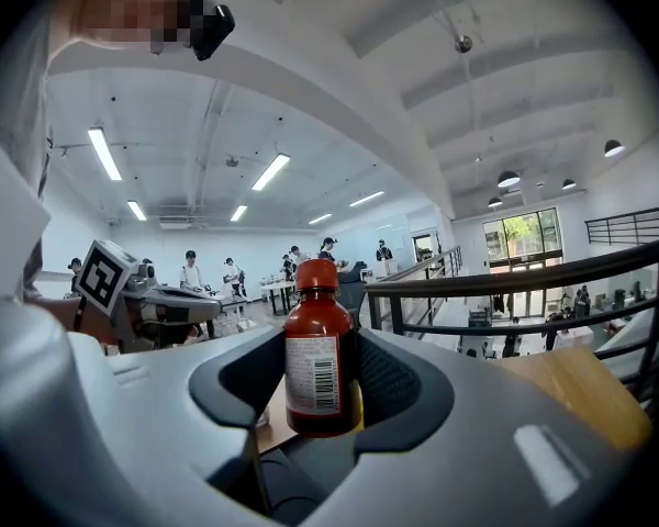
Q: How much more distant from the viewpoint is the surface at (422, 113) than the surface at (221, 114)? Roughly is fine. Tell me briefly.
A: Approximately 73 cm.
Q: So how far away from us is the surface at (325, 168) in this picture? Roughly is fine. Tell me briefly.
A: Its depth is about 421 cm.
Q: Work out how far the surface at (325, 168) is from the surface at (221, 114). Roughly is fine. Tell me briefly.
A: Looks like 304 cm.
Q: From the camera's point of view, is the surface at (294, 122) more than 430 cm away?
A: Nope.
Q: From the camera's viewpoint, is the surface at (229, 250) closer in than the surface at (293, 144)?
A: Nope.
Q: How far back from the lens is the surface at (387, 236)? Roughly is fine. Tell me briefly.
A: The surface at (387, 236) sits about 550 cm away.
